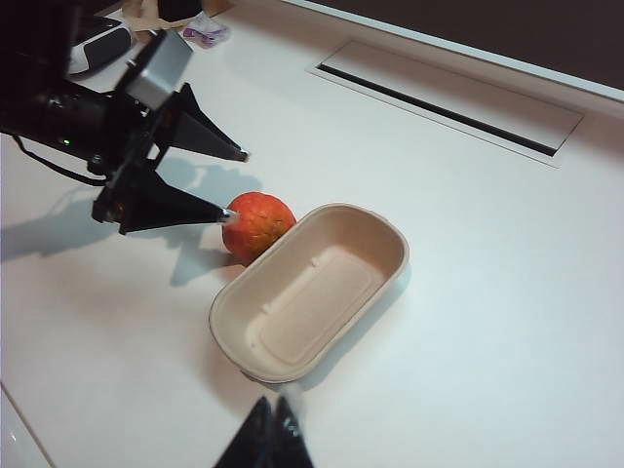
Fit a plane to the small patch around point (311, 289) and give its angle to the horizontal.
Around 1°.

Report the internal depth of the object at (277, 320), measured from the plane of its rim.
Around 46 millimeters.

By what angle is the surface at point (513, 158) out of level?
Around 0°.

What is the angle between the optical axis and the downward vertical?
Around 40°.

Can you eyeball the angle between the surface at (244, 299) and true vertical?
Around 15°.

